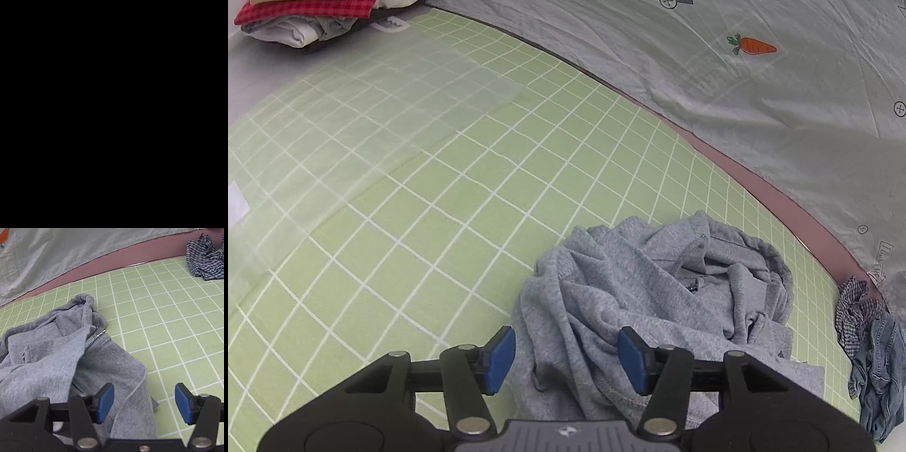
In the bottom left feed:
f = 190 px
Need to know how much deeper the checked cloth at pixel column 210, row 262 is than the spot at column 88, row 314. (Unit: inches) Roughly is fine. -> From the viewpoint, the checked cloth at pixel column 210, row 262 is farther than the spot at column 88, row 314 by approximately 4 inches.
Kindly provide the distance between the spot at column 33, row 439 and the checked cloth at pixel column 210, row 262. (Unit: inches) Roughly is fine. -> From the spot at column 33, row 439 to the checked cloth at pixel column 210, row 262 it is 21 inches.
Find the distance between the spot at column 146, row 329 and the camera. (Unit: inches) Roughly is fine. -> Relative to the camera, the spot at column 146, row 329 sits at a depth of 13 inches.
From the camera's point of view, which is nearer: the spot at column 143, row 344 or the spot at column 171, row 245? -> Of the spot at column 143, row 344 and the spot at column 171, row 245, the shallower in depth is the spot at column 143, row 344.
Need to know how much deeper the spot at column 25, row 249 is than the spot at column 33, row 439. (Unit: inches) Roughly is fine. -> Seen from the camera, the spot at column 25, row 249 lies further off than the spot at column 33, row 439 by about 16 inches.
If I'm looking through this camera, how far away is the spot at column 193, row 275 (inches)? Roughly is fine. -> In camera coordinates, the spot at column 193, row 275 has a depth of 17 inches.
